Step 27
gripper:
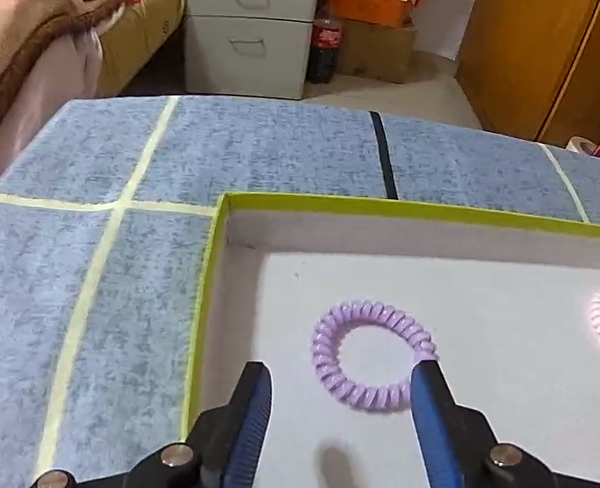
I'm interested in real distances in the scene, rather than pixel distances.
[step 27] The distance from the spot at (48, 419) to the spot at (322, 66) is 143 centimetres.
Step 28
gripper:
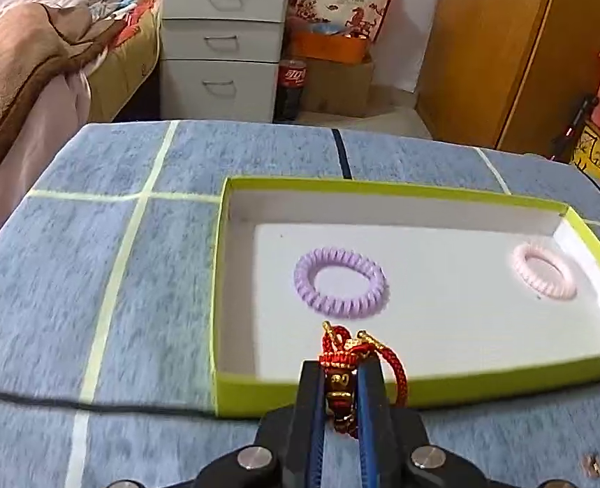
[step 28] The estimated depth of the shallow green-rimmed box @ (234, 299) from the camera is 24 centimetres.
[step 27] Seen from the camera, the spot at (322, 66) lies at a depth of 139 centimetres.
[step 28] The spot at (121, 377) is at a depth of 19 centimetres.
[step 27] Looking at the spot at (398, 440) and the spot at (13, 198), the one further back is the spot at (13, 198).
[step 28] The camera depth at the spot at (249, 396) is 17 centimetres.
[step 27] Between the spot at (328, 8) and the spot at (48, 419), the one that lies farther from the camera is the spot at (328, 8).
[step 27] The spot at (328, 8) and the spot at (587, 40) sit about 85 centimetres from each other.
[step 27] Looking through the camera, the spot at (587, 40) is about 76 centimetres away.
